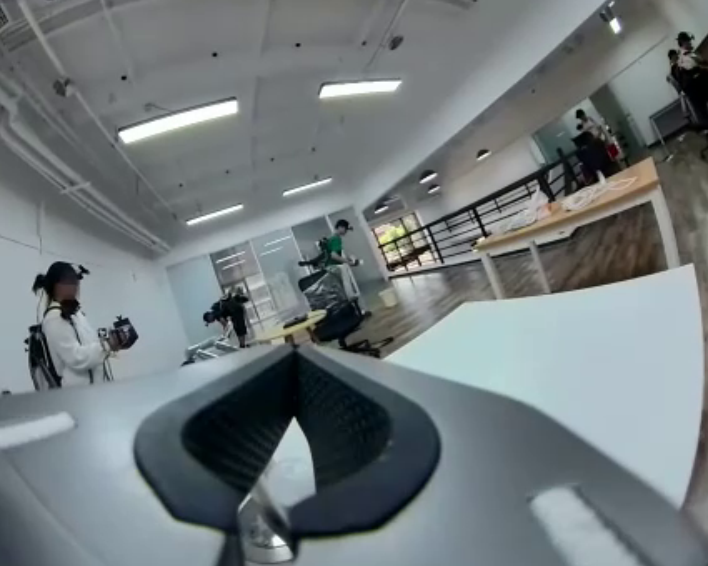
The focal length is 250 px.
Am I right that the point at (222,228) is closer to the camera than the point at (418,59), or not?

No

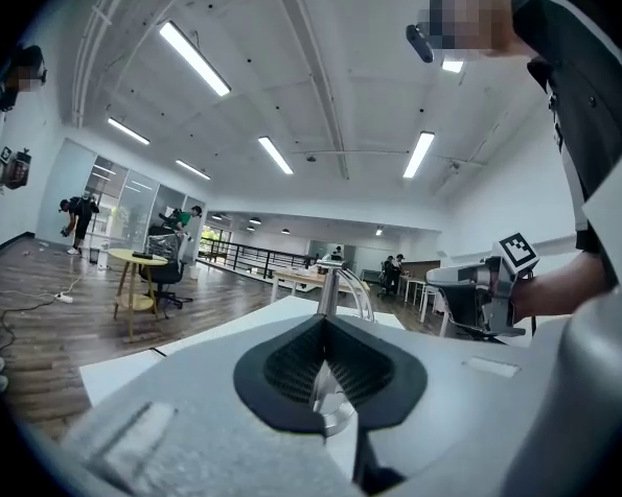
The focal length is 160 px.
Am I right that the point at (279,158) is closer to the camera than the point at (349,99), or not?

No

